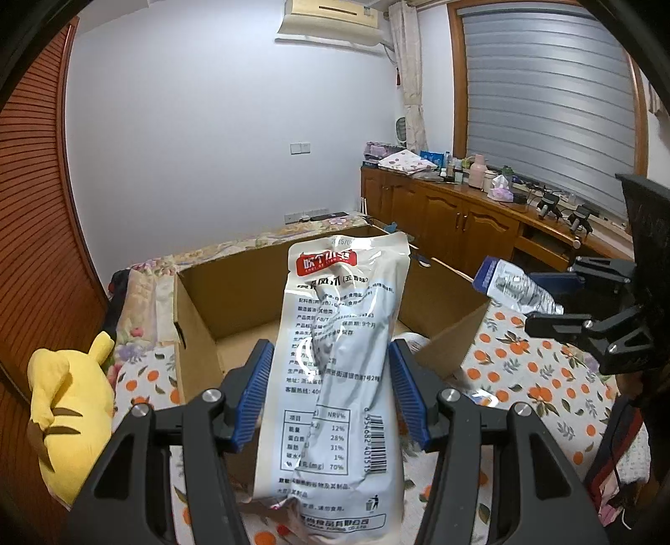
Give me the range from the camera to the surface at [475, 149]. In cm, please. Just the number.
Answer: 158.2
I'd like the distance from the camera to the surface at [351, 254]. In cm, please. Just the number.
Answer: 15.0
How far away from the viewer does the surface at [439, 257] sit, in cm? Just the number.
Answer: 172.2
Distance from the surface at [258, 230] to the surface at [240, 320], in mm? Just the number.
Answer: 1857
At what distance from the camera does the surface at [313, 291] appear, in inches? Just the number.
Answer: 5.5
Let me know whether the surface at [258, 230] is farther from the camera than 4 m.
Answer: Nope
